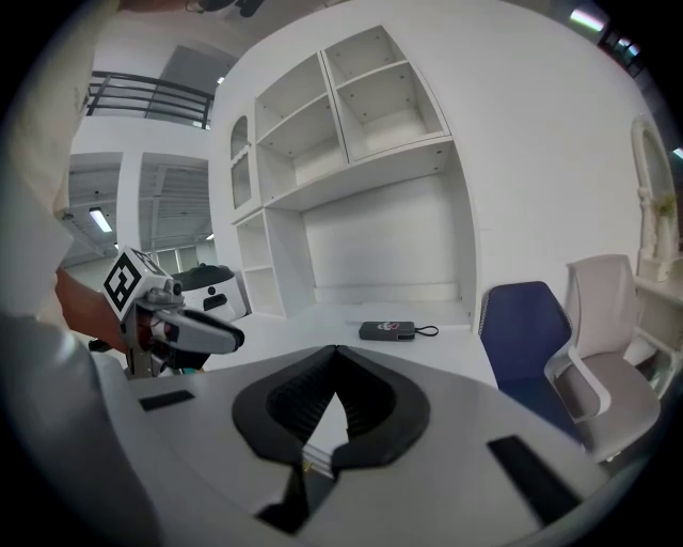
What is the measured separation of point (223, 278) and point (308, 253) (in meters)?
0.670

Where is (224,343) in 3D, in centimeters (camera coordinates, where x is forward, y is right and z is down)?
(15.6, -13.2, 8.7)

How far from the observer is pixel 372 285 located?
72.4 cm

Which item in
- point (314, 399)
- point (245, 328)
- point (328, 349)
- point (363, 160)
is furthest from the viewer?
point (245, 328)

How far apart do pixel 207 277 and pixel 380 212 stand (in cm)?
110.2

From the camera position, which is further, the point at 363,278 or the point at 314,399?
the point at 363,278

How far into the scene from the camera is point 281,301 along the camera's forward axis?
68.7 cm

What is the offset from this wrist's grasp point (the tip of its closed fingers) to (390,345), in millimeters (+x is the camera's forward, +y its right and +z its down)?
(296, 150, 155)

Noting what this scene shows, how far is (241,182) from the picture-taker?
2.206ft

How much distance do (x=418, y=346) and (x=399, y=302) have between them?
11.39 inches

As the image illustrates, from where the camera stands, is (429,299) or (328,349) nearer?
(328,349)

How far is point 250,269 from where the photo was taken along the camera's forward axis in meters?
0.770

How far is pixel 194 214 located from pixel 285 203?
174.06 inches

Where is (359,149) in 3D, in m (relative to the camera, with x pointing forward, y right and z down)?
(0.470, 0.073, -0.409)

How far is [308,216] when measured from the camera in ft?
2.719

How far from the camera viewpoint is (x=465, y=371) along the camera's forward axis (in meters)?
0.247

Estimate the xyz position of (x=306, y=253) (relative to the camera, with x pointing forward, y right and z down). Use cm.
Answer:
(85.4, -16.6, -8.4)

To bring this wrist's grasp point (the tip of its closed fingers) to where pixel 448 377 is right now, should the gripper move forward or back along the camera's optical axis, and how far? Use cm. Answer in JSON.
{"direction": "back", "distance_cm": 5.1}

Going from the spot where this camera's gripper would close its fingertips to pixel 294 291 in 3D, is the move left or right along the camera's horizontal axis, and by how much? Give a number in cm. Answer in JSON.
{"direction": "left", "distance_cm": 20.2}

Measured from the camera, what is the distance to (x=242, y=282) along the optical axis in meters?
1.281

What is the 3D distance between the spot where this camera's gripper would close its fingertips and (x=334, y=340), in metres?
0.410

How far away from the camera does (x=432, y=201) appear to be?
0.538 m

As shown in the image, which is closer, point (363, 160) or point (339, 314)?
point (363, 160)

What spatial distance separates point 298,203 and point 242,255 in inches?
16.46

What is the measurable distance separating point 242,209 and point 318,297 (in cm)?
59.8

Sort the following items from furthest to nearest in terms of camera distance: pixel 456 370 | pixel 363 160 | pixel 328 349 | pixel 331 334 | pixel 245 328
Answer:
pixel 245 328 > pixel 331 334 > pixel 363 160 > pixel 456 370 > pixel 328 349

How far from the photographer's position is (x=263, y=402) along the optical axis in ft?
0.147
